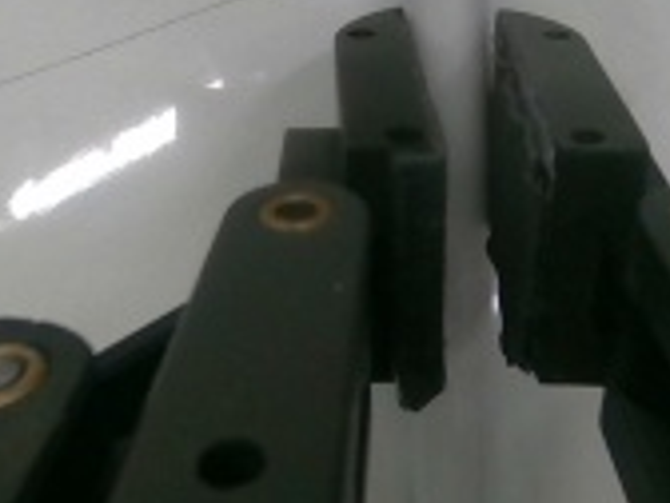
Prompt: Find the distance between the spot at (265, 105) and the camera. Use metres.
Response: Relative to the camera, the spot at (265, 105) sits at a depth of 0.109 metres.

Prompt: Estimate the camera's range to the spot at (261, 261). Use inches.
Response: The camera is separated from the spot at (261, 261) by 2.8 inches.

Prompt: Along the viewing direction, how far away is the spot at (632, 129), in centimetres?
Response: The spot at (632, 129) appears at a camera distance of 8.2 centimetres.

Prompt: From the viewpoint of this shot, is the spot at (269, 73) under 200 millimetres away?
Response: Yes

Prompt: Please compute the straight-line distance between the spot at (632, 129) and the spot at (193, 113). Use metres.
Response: The segment joining the spot at (632, 129) and the spot at (193, 113) has a length of 0.054 metres.

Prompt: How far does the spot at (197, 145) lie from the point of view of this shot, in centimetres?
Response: The spot at (197, 145) appears at a camera distance of 11.0 centimetres.

